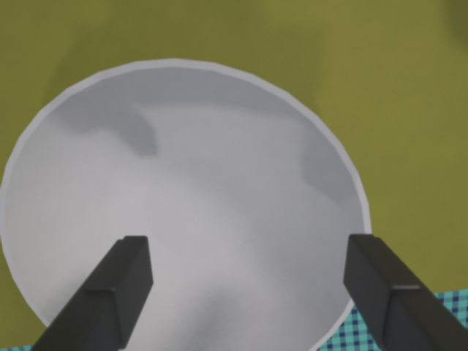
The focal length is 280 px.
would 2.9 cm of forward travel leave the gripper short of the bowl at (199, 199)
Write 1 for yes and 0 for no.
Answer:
1
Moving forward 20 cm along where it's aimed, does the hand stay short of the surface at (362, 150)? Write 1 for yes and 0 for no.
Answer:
0
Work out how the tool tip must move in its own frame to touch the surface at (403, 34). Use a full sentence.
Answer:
Along the gripper's own axes, the surface at (403, 34) is offset from the fingertips by 8.8 cm right, 9.6 cm up and 7.5 cm forward.
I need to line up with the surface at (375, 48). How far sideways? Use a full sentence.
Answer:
Measured sideways from the fingers, the position of the surface at (375, 48) is 7.4 cm right.
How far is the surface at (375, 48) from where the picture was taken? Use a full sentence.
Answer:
The camera is separated from the surface at (375, 48) by 15.7 cm.
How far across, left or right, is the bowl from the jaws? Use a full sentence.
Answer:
Taken left-right from the claw, the bowl is located 2.9 cm left.
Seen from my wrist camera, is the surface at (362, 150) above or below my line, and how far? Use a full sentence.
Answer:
Seen from the wrist camera, the surface at (362, 150) sits off the gripper axis vertically, at 3.0 cm up.
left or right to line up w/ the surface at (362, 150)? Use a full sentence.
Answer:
With respect to the fingers, the surface at (362, 150) is located on the right.
